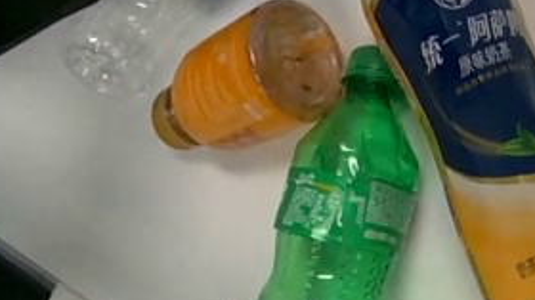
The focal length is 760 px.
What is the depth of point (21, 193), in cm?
59.4
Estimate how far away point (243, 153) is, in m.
0.45
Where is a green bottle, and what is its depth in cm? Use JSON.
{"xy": [346, 222], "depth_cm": 33.6}
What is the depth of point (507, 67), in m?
0.30
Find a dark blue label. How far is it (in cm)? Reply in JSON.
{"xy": [501, 127], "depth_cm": 29.0}
